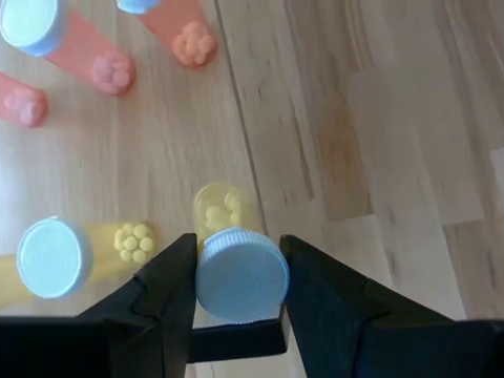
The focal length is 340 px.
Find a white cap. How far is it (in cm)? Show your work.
Position in the image: (243, 271)
Edge pixels: (198, 265), (287, 288)
Apparent span = sqrt((287 - 198)^2 + (288 - 265)^2) = 92 px
True span ≈ 2.5 cm
Depth = focal length * true span / apparent span = 340 * 2.5 / 92 = 9.2 cm
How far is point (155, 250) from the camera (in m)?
0.17
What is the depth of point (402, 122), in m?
0.27
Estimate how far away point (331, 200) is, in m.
0.28
